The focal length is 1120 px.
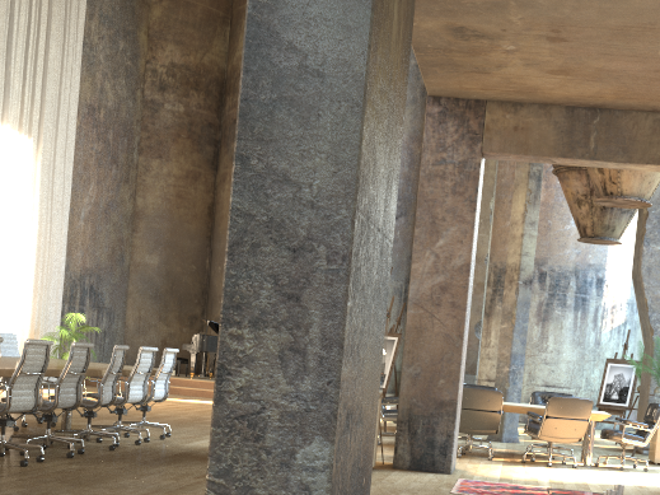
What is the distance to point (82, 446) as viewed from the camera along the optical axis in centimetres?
1026

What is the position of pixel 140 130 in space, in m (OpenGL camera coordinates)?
(-4.31, 2.60, -26.75)

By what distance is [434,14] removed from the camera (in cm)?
911

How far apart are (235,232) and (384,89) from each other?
865mm

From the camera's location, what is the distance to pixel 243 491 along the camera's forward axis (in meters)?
3.89

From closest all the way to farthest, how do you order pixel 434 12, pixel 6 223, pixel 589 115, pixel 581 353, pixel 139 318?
pixel 434 12 → pixel 589 115 → pixel 6 223 → pixel 581 353 → pixel 139 318

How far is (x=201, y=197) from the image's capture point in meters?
27.5

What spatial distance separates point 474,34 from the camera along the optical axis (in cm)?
951

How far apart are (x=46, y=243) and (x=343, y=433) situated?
18.3m

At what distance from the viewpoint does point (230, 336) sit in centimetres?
395

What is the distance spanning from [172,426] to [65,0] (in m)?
10.6

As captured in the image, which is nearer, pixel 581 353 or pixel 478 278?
pixel 478 278

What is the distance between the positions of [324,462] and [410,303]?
777cm

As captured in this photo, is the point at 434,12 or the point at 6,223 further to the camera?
the point at 6,223

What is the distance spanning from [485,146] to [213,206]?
16.9 m

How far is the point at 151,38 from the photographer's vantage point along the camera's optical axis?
88.6 feet

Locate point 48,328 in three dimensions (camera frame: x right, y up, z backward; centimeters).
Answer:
(-537, -159, -2189)

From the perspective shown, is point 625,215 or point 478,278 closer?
point 478,278

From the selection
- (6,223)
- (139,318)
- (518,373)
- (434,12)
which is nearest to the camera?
(434,12)

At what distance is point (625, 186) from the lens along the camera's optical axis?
15633mm

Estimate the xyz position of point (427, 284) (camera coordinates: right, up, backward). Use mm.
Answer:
(1011, -383, -11567)

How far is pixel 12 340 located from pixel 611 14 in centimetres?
783

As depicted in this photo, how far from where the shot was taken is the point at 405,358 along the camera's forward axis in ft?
37.8
